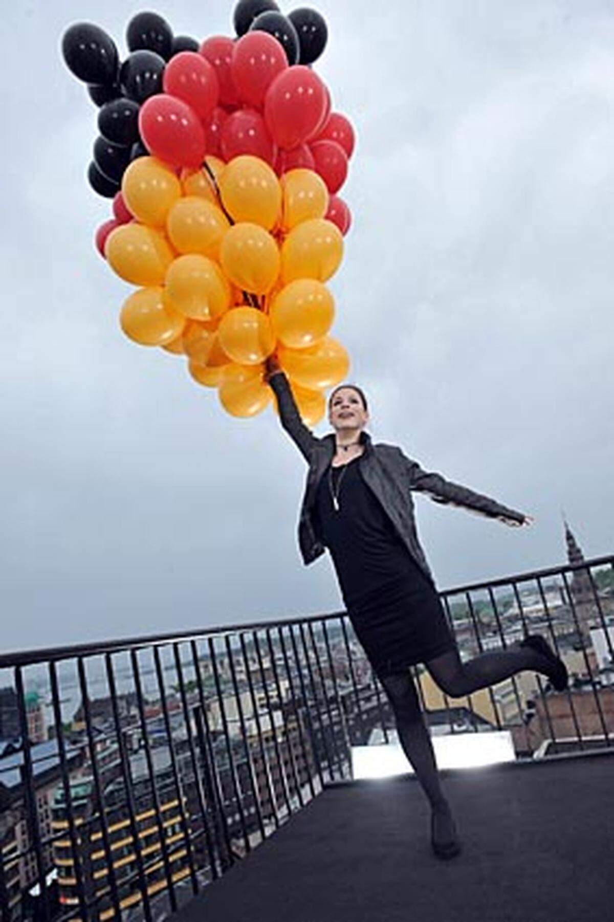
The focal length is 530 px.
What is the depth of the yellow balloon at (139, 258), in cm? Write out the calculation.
Opposite edges: (104, 255), (173, 255)
Real size ≈ 25.7 cm
Apparent size = 173 - 104 = 69 px
Distance = focal length × real size / apparent size = 530 × 25.7 / 69 = 197.4 cm
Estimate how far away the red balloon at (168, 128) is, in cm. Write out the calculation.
Opposite edges: (171, 96), (171, 169)
Real size ≈ 26.0 cm
Apparent size = 169 - 96 = 73 px
Distance = focal length × real size / apparent size = 530 × 26.0 / 73 = 188.8 cm
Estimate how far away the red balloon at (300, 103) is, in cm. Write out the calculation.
Opposite edges: (290, 67), (290, 150)
Real size ≈ 30.4 cm
Apparent size = 150 - 67 = 83 px
Distance = focal length × real size / apparent size = 530 × 30.4 / 83 = 194.1 cm
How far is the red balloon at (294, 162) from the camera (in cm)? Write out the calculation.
Opposite edges: (274, 164), (313, 157)
Real size ≈ 16.1 cm
Apparent size = √((313 - 274)² + (164 - 157)²) = 40 px
Distance = focal length × real size / apparent size = 530 × 16.1 / 40 = 213.3 cm
